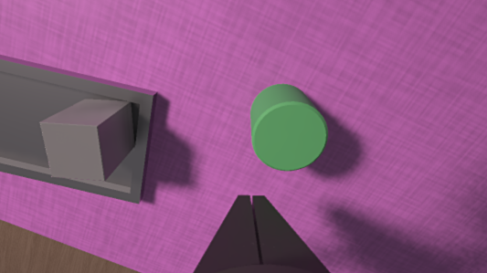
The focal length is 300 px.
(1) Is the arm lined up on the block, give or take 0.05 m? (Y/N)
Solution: N
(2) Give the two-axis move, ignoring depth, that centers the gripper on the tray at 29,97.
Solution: left by 0.148 m and up by 0.030 m
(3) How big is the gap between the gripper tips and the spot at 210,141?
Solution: roughly 0.075 m
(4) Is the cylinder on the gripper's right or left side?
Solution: right
